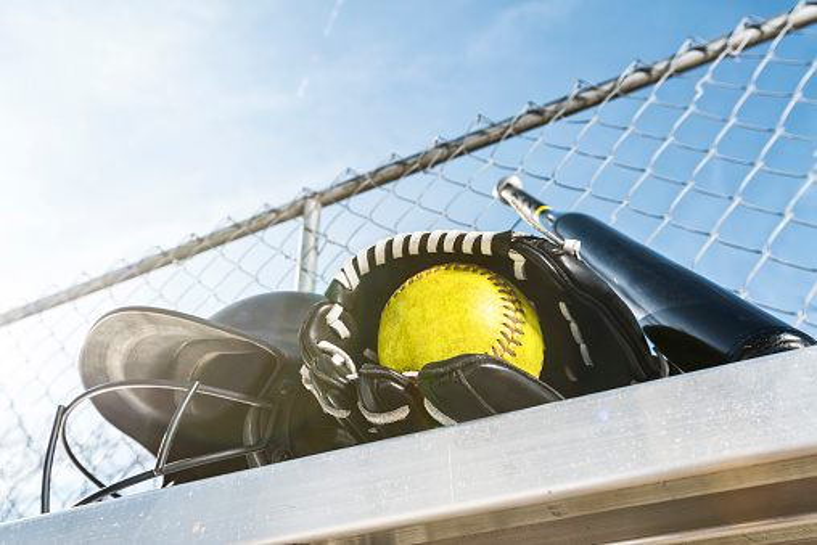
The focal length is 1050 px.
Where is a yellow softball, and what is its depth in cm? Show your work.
Position in the image: (459, 320)
Endpoints: (380, 319), (537, 320)
Apparent size = √((537 - 380)² + (320 - 319)²) = 157 px
Actual size ≈ 9.4 cm
Depth = focal length × actual size / apparent size = 1050 × 9.4 / 157 = 62.9 cm
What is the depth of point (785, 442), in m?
0.46
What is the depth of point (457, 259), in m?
0.66
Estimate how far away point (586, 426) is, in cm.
49.2
